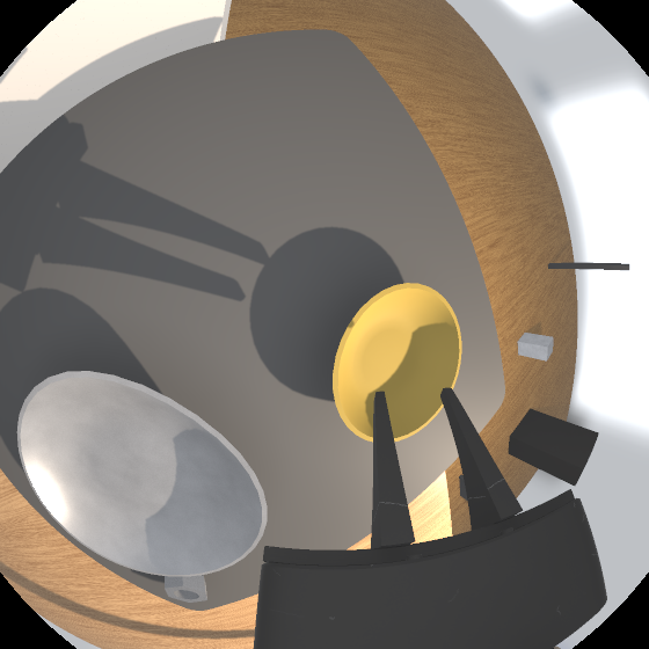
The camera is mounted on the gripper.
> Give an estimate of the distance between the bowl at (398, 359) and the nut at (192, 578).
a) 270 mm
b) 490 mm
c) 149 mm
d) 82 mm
a
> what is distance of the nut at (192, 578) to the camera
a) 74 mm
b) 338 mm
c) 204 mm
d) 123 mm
d
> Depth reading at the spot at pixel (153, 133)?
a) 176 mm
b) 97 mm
b
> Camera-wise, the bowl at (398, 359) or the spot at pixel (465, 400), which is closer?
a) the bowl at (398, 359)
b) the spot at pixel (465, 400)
a
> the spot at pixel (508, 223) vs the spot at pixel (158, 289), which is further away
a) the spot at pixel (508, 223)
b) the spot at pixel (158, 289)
a
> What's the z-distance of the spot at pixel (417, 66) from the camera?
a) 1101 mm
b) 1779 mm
a
